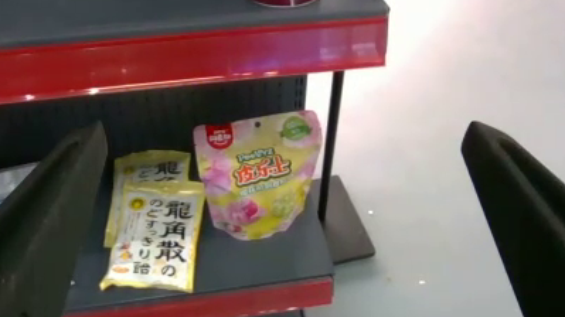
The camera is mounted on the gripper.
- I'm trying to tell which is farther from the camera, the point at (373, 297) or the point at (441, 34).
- That would be the point at (441, 34).
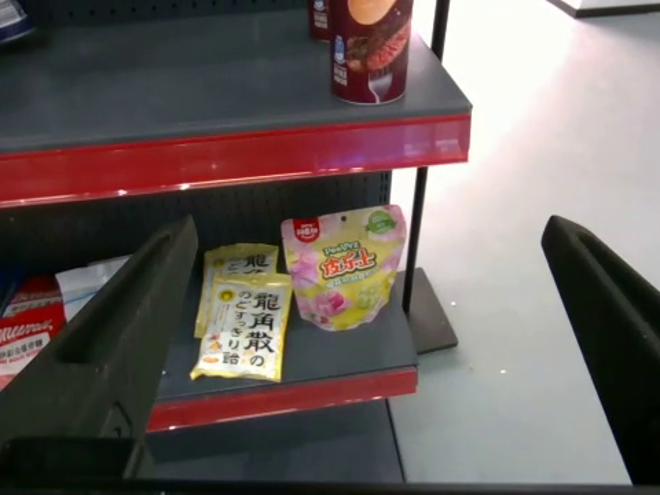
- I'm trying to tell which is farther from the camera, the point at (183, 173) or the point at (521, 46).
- That would be the point at (521, 46).
